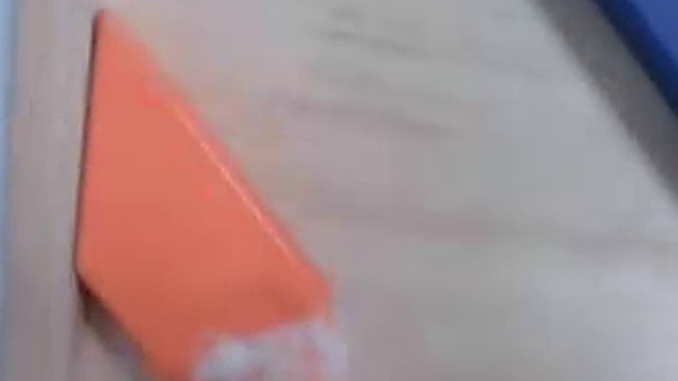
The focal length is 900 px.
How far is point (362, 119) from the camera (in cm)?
12.4
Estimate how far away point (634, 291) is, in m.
0.127
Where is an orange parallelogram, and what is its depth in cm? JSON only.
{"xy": [179, 255], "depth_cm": 12.5}
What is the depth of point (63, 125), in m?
0.124
